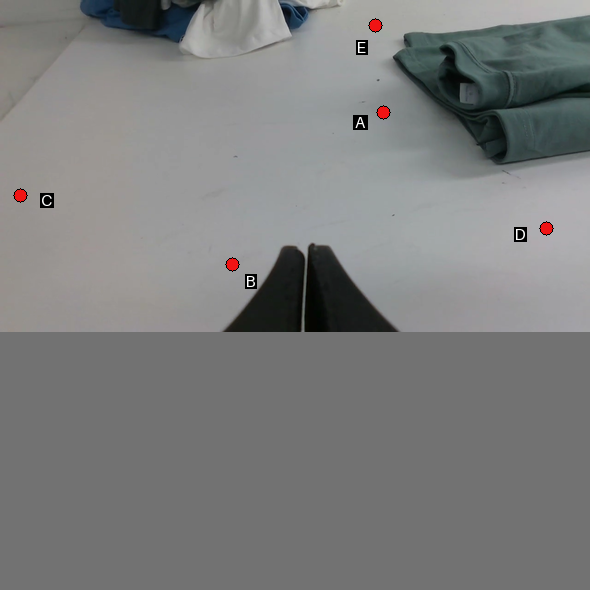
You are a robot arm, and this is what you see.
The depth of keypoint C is 14.3in.
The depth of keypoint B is 11.3in.
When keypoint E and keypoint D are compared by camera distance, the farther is keypoint E.
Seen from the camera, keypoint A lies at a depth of 16.3in.
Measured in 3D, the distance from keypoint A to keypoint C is 13.4in.
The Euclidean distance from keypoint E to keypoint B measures 16.5in.
